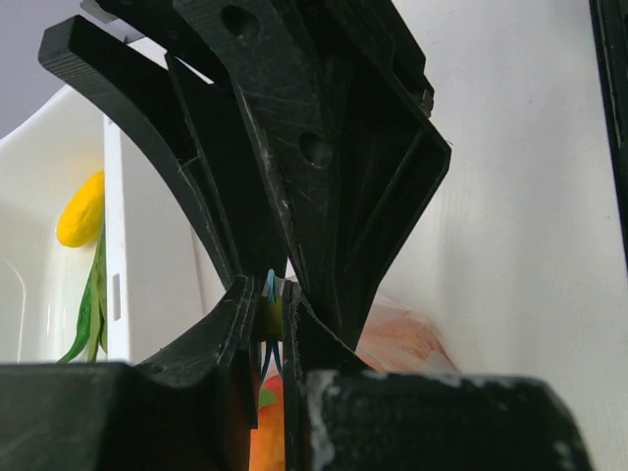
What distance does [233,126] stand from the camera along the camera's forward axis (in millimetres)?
143

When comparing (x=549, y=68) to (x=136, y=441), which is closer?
(x=136, y=441)

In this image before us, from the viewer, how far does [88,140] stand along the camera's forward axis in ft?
1.78

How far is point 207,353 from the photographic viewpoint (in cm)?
8.2

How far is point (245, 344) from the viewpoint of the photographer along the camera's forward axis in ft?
0.29

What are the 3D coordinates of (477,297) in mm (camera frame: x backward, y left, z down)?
(-341, -128, 49)

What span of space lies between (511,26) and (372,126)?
14.96 inches

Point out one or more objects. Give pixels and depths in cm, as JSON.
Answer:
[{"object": "blue strip", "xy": [269, 290], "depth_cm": 13.4}]

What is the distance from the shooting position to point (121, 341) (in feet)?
0.94

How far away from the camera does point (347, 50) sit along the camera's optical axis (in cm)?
10.2

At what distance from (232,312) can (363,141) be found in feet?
0.21

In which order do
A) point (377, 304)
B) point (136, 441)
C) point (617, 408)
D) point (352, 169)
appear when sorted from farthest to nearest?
point (377, 304) → point (617, 408) → point (352, 169) → point (136, 441)

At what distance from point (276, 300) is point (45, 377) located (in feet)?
0.30

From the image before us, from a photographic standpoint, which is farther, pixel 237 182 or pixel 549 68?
pixel 549 68

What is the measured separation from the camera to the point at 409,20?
0.48 meters

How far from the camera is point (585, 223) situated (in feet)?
1.08

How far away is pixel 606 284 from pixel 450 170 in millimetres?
150

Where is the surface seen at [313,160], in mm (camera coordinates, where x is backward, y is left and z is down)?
(-107, 0, -19)
